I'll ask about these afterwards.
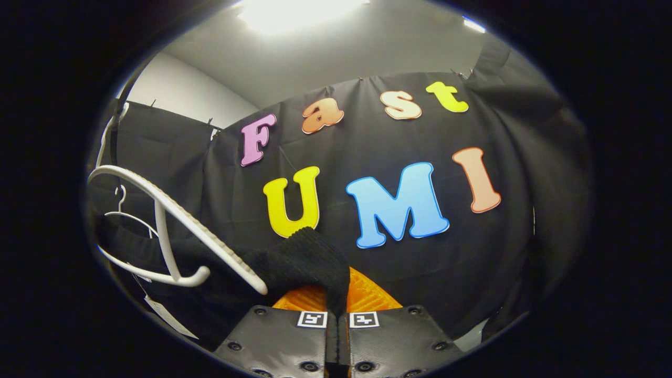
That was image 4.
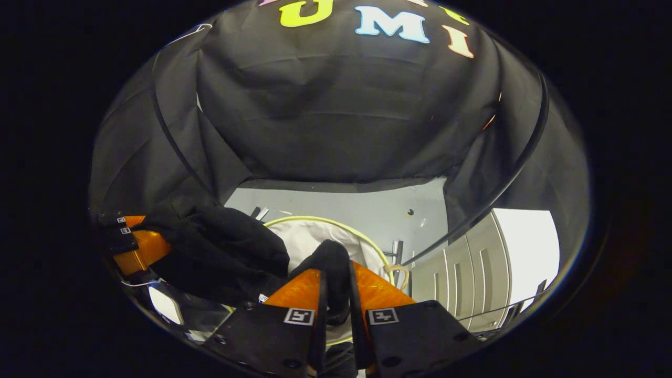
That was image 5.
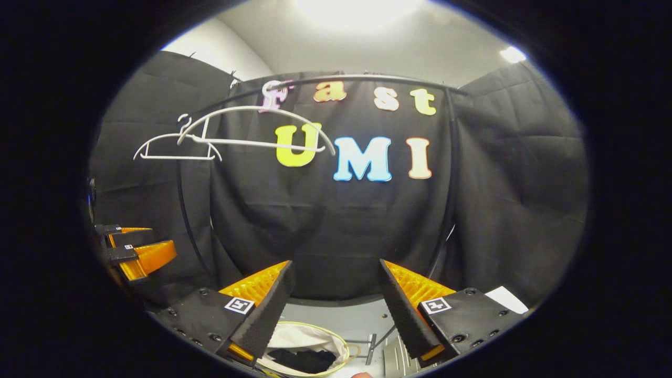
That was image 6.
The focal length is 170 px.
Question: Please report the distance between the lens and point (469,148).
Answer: 73.0 cm

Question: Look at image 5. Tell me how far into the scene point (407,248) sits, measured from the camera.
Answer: 73.0 cm

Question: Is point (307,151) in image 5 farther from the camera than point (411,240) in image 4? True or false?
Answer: true

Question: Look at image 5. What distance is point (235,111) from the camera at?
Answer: 63.0 cm

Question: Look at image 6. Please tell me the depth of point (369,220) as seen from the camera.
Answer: 95.8 cm

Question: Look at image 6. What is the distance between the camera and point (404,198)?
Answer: 94.6 cm

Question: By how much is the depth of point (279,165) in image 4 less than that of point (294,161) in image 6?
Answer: 22.6 cm

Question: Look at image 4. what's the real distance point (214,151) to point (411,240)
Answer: 135.8 cm

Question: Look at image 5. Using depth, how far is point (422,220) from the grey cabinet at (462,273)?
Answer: 59.2 cm

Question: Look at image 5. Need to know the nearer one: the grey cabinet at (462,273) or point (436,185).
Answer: the grey cabinet at (462,273)

